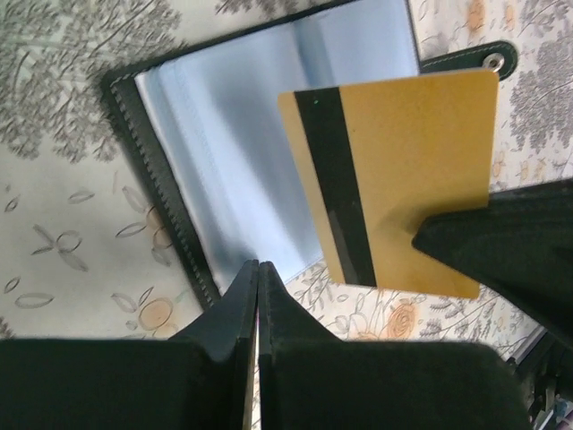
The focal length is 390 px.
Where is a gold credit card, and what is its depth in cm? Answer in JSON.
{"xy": [390, 138], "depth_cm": 10.1}
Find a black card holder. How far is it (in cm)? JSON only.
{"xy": [493, 55], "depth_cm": 20.2}
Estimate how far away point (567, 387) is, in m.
0.36
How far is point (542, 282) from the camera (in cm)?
10.8
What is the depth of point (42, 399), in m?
0.03
